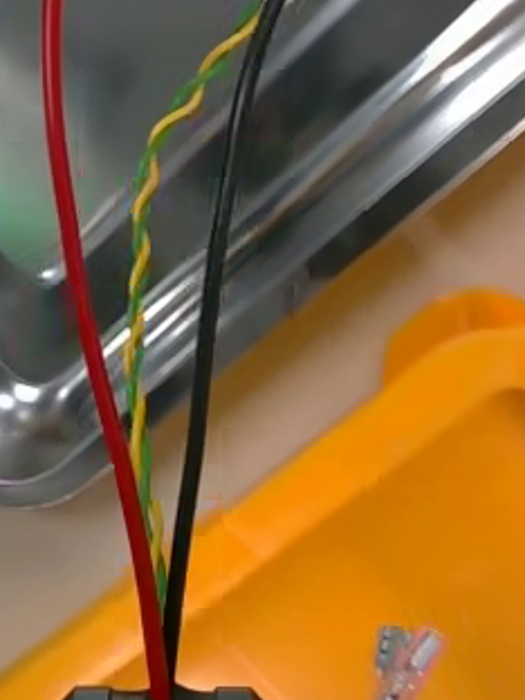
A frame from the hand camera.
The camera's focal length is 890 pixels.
> The surface at (337, 238) or the surface at (328, 371): which one is nearer the camera?
a: the surface at (337, 238) b: the surface at (328, 371)
a
> Please report the distance between the lens and the surface at (348, 528).
a: 0.293 meters b: 0.143 meters
a
> please estimate depth for the surface at (48, 299)
a: 0.616 meters b: 0.280 meters
b
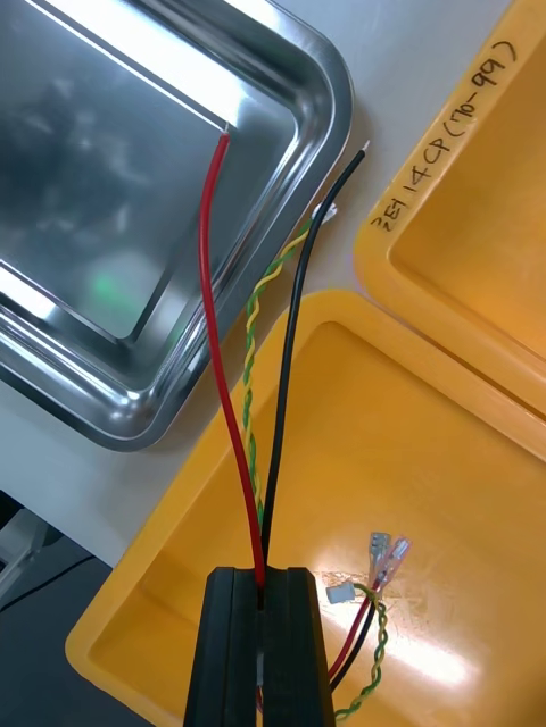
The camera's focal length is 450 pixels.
> The surface at (187, 278) or the surface at (365, 717): which one is nearer the camera?
a: the surface at (187, 278) b: the surface at (365, 717)
a
> Please report the distance between the lens and the surface at (432, 18).
a: 0.076 meters b: 0.108 meters c: 0.154 meters d: 0.219 meters
d
> please estimate depth for the surface at (124, 533)
a: 0.346 meters b: 0.175 meters c: 0.089 meters
a
